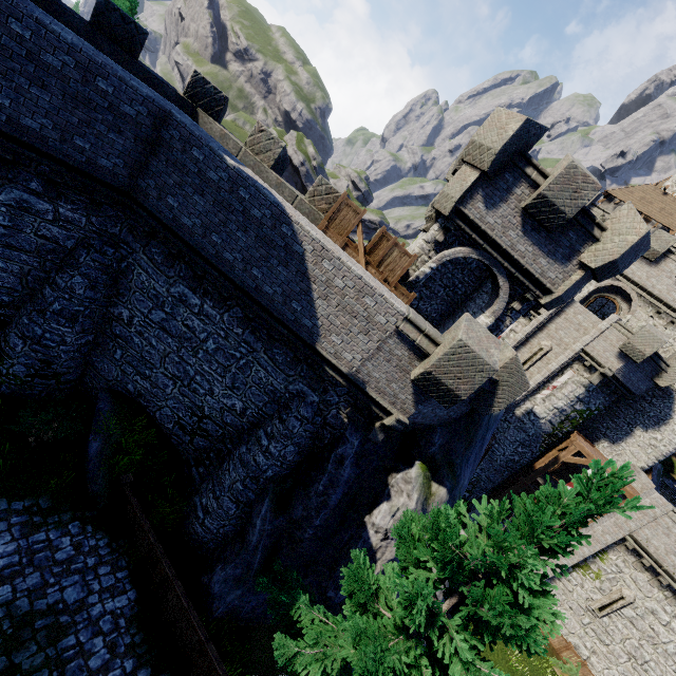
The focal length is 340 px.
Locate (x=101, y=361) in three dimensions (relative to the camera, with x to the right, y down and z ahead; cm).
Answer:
(-862, 87, 1234)

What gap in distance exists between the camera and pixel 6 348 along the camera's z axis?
35.3ft

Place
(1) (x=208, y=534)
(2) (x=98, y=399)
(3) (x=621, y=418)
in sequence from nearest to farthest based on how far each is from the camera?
(1) (x=208, y=534), (2) (x=98, y=399), (3) (x=621, y=418)

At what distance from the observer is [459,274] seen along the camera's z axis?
667 inches

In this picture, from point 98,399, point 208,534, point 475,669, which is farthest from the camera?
point 98,399

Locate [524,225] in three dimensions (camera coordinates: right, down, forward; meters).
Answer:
(6.54, -3.95, 11.86)

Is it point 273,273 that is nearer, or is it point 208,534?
point 273,273

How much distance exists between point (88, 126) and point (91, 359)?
779cm

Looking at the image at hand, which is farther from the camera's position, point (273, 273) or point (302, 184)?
point (302, 184)

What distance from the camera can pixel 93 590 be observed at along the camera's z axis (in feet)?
29.5

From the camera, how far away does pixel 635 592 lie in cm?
1930

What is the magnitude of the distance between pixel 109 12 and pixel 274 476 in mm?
15202

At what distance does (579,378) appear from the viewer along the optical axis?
22969 millimetres

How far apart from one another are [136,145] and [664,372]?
30.1m

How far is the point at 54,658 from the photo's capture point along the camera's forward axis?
7.55 m

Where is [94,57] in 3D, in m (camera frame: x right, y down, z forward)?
(-5.51, -6.35, 7.66)

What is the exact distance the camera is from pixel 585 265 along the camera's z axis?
11.8m

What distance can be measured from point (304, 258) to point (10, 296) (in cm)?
954

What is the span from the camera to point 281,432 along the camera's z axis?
1114 centimetres

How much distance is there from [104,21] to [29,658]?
16787mm

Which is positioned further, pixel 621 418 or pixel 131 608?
pixel 621 418

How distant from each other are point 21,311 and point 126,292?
3.15 meters

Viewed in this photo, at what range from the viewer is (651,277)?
24062 millimetres
